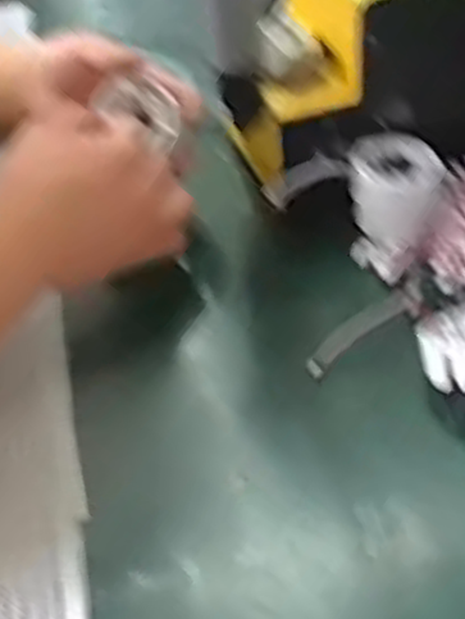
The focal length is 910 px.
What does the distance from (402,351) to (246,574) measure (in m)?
0.157

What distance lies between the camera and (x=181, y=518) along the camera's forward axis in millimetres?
537

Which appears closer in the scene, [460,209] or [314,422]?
[314,422]

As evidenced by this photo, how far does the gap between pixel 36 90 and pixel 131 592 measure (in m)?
0.360

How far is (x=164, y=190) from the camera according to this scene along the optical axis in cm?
55.0

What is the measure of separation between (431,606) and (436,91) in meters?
0.325

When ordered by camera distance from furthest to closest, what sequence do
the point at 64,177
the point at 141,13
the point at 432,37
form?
the point at 141,13 > the point at 432,37 > the point at 64,177

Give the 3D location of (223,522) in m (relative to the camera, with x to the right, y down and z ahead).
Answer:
(-0.005, 0.124, 0.528)

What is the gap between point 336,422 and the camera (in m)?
0.536

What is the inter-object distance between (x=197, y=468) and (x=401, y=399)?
130 millimetres

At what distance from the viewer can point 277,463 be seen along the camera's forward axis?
0.535 metres

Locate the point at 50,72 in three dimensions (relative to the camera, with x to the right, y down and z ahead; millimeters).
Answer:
(-126, -165, 657)

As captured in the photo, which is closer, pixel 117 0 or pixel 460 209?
pixel 460 209

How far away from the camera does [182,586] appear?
515mm

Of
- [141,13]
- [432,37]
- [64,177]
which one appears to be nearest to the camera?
[64,177]

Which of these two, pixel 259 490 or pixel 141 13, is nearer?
pixel 259 490

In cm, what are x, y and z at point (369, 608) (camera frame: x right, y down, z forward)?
(7.2, 15.7, 46.9)

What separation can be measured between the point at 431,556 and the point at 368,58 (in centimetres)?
30.2

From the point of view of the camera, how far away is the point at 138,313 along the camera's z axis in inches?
23.35

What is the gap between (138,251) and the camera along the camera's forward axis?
0.546 meters

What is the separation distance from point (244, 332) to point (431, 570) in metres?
0.191

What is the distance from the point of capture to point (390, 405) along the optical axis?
524mm

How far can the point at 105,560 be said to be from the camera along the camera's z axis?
53.5cm
